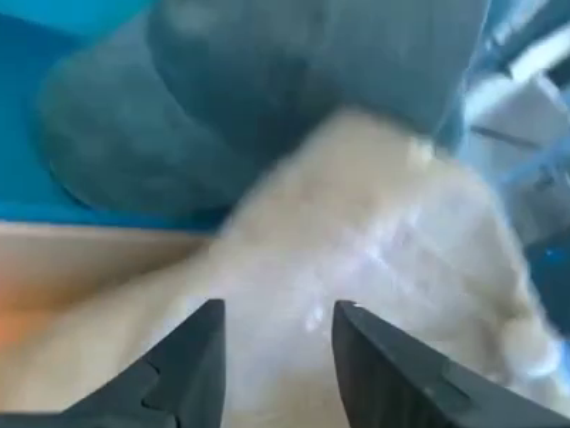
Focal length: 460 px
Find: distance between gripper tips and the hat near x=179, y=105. 12.9 cm
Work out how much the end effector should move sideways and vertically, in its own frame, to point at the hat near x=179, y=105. left by 3.3 cm / up by 4.6 cm
